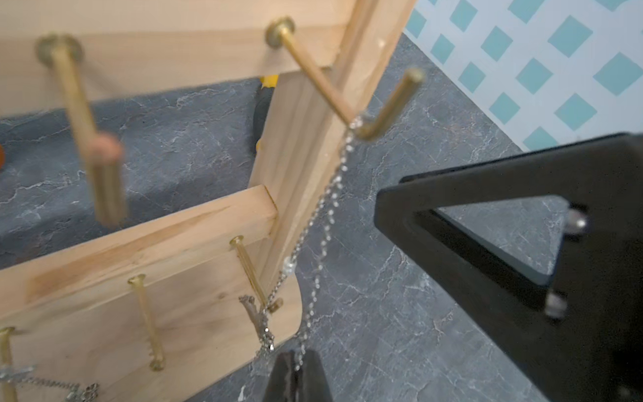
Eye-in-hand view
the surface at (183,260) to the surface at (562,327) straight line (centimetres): 12.2
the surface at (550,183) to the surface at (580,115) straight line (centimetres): 39.8
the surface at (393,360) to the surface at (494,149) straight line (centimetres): 26.5
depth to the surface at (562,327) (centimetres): 9.3
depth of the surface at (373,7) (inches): 2.8
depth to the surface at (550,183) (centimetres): 9.1
